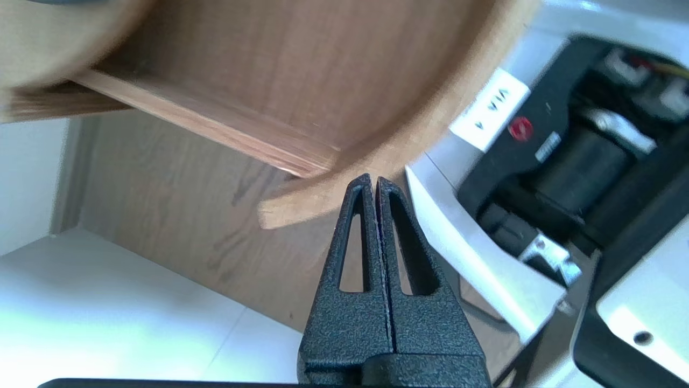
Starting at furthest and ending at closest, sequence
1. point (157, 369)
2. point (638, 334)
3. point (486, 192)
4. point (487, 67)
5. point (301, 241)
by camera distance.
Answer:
point (301, 241) → point (157, 369) → point (486, 192) → point (638, 334) → point (487, 67)

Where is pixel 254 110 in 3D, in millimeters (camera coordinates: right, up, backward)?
(-77, 76, -298)

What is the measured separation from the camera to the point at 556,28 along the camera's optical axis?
1.455 ft

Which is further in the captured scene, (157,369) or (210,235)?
(210,235)

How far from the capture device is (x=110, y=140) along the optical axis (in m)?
0.875

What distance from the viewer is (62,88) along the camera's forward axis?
0.777ft

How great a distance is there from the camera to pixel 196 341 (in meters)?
0.817

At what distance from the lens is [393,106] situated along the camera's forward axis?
0.286 m

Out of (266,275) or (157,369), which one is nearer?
(157,369)

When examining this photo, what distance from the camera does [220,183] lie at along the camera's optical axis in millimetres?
868

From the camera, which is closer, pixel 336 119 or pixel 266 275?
pixel 336 119

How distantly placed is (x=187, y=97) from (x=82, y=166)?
79.0cm

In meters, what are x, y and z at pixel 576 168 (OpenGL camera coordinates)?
(0.352, 0.048, -0.531)

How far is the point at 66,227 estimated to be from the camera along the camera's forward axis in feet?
2.972

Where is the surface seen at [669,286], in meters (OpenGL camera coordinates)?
(0.190, -0.051, -0.205)

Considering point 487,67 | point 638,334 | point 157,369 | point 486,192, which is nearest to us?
point 487,67

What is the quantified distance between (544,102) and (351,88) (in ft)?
1.073

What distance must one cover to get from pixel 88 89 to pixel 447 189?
439mm

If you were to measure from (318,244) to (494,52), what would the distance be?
749mm

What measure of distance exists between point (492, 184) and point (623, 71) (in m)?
0.258

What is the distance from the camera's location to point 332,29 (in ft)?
0.896

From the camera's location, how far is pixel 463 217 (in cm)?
53.2

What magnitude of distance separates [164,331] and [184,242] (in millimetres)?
236
